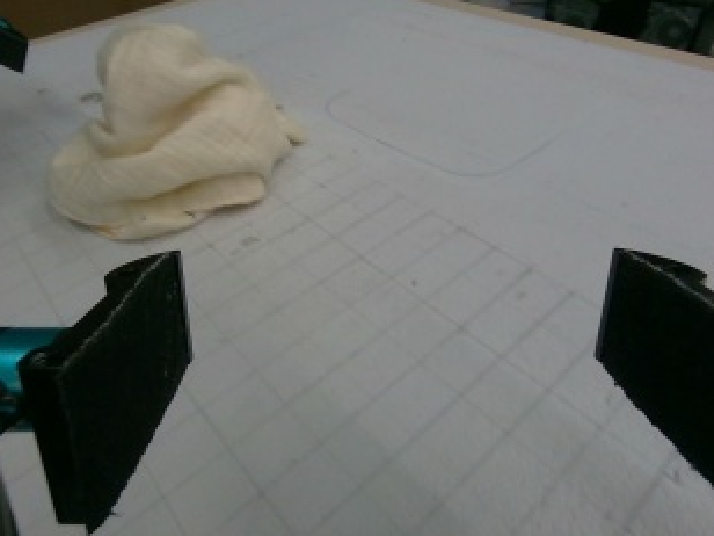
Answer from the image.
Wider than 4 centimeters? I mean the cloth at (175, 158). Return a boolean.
true
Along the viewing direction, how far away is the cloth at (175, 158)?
24.1 centimeters
